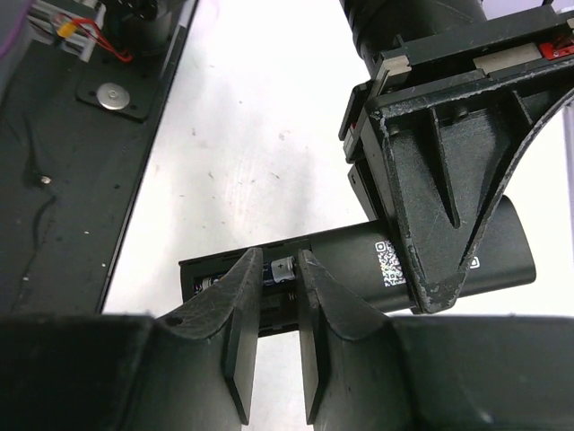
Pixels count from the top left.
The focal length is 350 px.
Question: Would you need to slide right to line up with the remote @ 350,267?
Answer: Yep

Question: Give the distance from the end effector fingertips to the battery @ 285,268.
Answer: 0.6 centimetres

